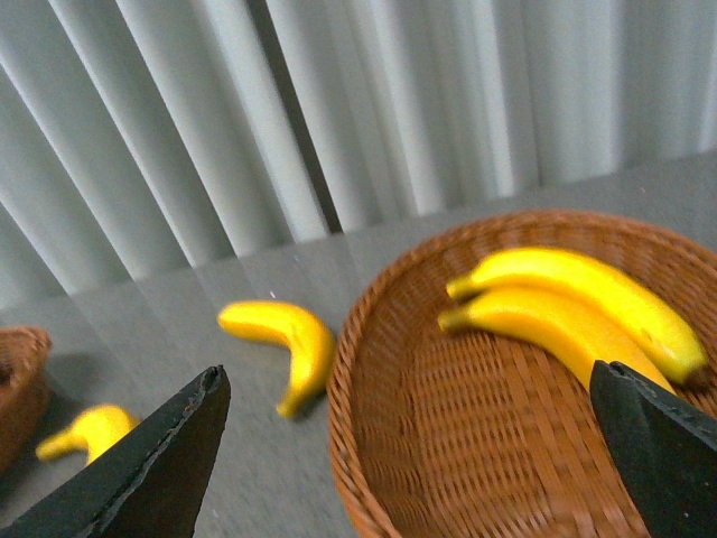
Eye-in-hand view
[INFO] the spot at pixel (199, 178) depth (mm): 661
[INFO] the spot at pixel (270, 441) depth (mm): 343
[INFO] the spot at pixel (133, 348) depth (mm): 527
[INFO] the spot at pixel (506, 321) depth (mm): 325
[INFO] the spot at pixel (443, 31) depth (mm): 544
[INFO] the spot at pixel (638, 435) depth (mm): 85
